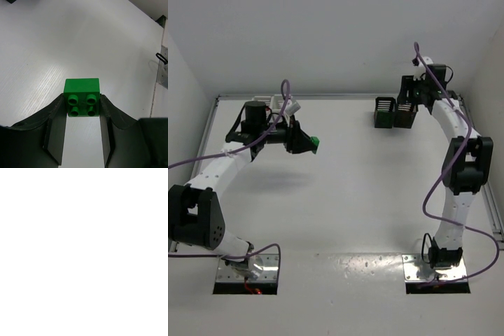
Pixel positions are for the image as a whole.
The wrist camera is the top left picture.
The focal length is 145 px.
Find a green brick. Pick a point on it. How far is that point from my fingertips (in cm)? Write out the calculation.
Where the fingertips would meet: pixel (83, 97), depth ≈ 14.9 cm
Green brick: pixel (81, 87), depth ≈ 12.9 cm
Forward = object depth - fingertip depth = 12.9 - 14.9 = -2.0 cm
Right of the fingertips ≈ 0.0 cm
Down from the fingertips ≈ -1.1 cm
Straight-line distance = sqrt(forward^2 + right^2 + down^2) = sqrt((-2.0)^2 + 0.0^2 + (-1.1)^2) = 2.3 cm
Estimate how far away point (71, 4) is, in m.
0.495
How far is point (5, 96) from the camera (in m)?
0.315
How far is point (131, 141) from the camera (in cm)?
4.7
